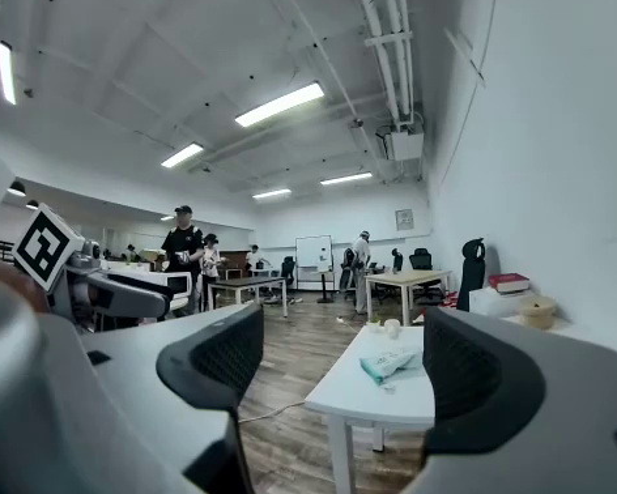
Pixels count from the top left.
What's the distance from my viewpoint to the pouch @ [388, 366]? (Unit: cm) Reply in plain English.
The pouch @ [388, 366] lies at roughly 52.9 cm from the camera.
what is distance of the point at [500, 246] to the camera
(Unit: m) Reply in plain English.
The point at [500, 246] is at a depth of 1.004 m.
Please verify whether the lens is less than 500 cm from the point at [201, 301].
Yes
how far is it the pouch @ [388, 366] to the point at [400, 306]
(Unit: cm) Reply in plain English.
The pouch @ [388, 366] and the point at [400, 306] are 376.0 cm apart.
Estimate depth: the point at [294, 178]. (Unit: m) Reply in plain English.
The camera is separated from the point at [294, 178] by 5.501 m.
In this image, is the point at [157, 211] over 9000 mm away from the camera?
No
